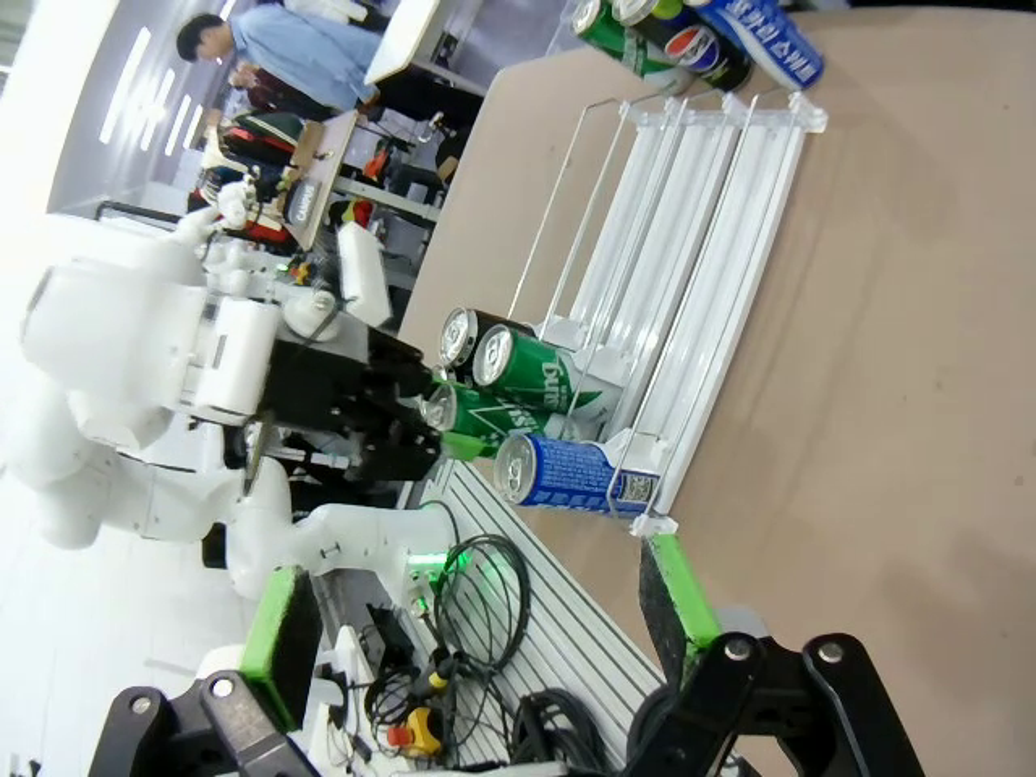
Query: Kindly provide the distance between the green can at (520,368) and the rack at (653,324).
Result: 0.141m
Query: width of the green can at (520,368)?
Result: Looks like 0.051m.
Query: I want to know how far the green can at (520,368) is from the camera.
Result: It's about 0.466m away.
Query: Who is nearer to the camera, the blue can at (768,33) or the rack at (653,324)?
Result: the blue can
